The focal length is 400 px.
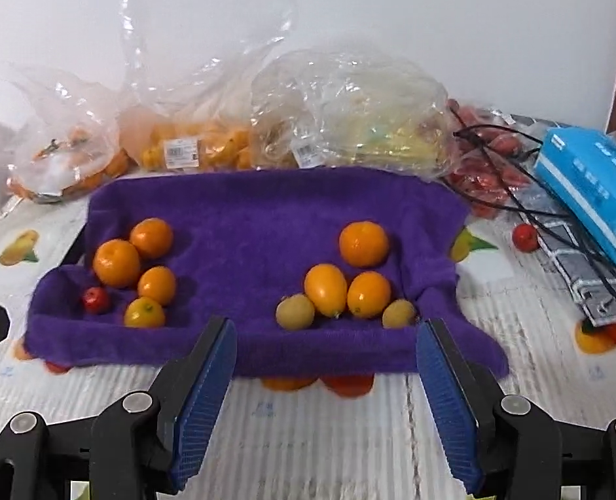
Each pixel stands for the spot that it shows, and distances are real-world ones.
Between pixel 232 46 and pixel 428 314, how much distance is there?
0.285 metres

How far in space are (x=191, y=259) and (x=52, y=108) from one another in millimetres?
248

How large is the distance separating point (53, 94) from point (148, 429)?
43.5cm

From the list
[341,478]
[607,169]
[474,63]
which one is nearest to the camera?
[341,478]

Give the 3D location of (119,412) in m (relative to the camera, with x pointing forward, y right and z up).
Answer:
(0.073, -0.039, -0.034)

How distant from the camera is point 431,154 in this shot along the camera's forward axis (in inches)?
13.94

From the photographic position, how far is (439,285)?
0.277 metres

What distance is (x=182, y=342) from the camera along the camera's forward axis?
0.873ft

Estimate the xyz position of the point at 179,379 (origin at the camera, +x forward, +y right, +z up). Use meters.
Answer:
(0.086, -0.029, -0.030)

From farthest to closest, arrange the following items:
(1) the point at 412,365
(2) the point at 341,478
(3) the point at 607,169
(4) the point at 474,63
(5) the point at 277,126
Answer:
(4) the point at 474,63, (5) the point at 277,126, (3) the point at 607,169, (1) the point at 412,365, (2) the point at 341,478

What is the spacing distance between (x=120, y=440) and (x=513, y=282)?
32.7 cm

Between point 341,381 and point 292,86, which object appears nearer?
point 341,381

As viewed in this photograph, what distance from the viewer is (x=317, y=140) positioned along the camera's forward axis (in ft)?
1.314

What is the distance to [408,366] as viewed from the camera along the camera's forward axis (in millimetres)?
265

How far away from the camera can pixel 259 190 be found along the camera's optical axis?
16.38 inches

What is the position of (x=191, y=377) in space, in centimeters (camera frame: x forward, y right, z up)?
(8.6, -2.7, -2.9)

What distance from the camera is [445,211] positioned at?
1.216 feet

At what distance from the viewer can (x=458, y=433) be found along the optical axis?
7.5cm

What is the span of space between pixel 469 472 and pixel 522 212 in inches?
13.48

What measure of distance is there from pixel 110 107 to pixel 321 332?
33.4 cm

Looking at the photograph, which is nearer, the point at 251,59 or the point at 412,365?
the point at 412,365

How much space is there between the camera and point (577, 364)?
9.71 inches
